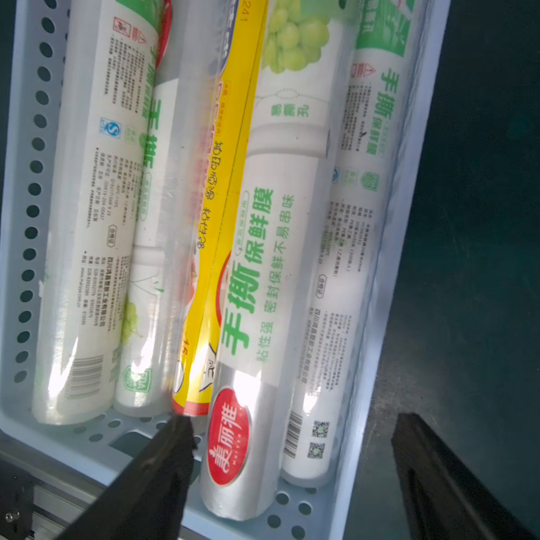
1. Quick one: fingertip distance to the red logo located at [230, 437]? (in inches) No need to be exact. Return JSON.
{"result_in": 3}
